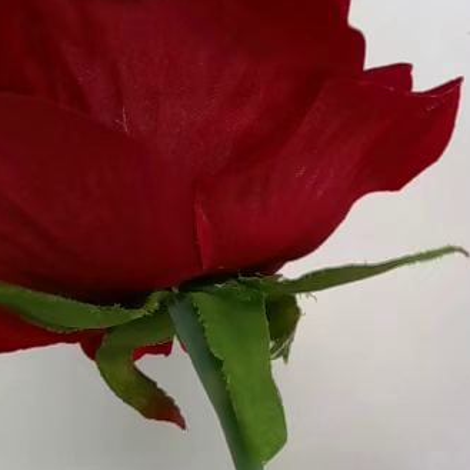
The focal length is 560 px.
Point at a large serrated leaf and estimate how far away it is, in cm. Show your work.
Location: (239, 336)
Endpoints: (224, 291), (282, 446)
Size in pixels = sqrt((282 - 224)**2 + (446 - 291)**2) = 165 px
Real size ~ 3.0 cm
Depth = focal length * real size / size in pixels = 560 * 3.0 / 165 = 10.2 cm
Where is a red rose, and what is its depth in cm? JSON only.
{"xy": [110, 79], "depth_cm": 8.6}
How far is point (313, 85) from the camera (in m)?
0.09
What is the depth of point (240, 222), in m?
0.09
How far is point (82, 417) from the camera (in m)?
0.23
